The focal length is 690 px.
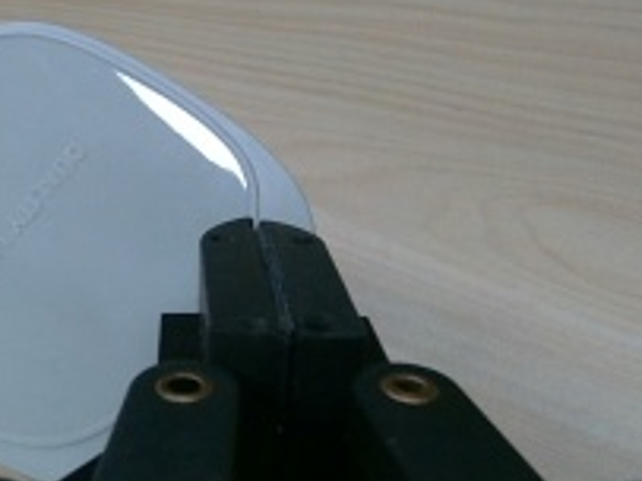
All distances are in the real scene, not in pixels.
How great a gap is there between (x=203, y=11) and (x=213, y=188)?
0.248 metres

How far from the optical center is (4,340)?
0.112m

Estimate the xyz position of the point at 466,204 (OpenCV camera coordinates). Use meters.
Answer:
(0.051, -0.013, 0.262)

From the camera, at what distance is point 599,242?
0.248m

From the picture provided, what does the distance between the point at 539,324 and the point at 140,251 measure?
0.151 metres

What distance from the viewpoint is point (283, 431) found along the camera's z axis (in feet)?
0.266

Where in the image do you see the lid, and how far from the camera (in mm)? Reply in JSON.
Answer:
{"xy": [14, 248], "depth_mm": 116}

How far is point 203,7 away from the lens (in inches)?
13.76

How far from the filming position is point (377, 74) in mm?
306

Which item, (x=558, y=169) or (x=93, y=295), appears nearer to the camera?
(x=93, y=295)

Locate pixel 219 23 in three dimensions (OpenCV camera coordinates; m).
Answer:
(-0.051, -0.109, 0.341)

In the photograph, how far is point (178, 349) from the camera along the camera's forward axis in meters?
0.086

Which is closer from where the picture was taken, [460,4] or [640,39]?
[640,39]

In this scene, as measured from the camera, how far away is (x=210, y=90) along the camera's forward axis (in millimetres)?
314

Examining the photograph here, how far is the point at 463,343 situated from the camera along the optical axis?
23.2cm

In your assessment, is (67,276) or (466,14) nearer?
(67,276)

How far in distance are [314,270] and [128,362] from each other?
0.044 meters

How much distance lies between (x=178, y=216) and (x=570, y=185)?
6.98 inches
